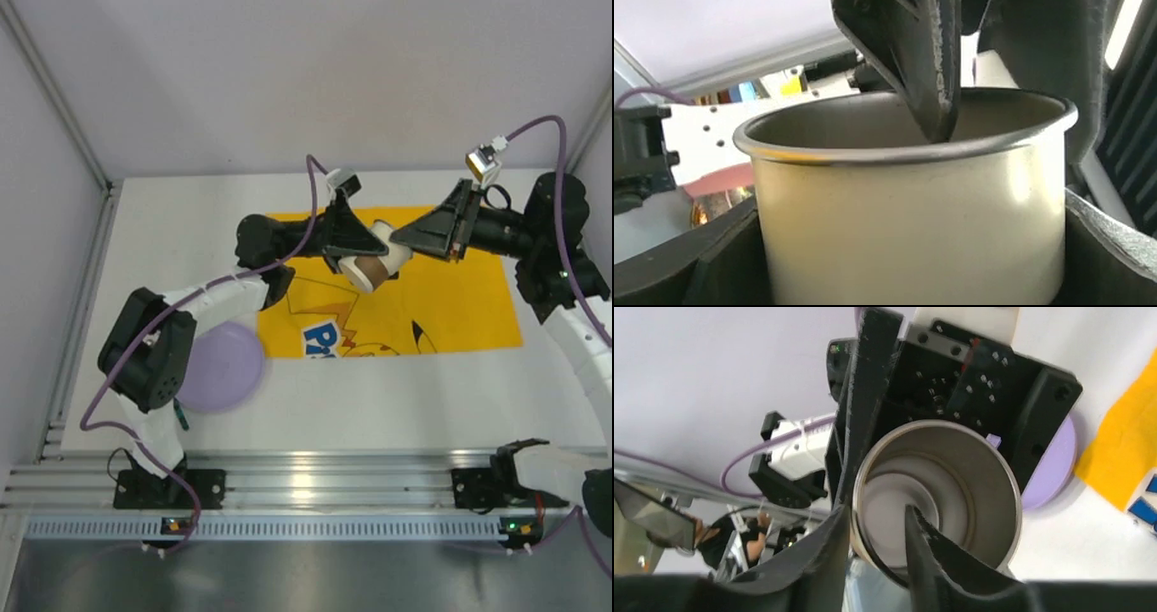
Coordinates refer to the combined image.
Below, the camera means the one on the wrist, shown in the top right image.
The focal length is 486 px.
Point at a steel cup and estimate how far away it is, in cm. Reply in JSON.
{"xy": [904, 239], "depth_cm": 8.2}
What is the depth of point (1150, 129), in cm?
361.7
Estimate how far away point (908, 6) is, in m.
0.149
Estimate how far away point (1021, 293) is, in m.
0.091
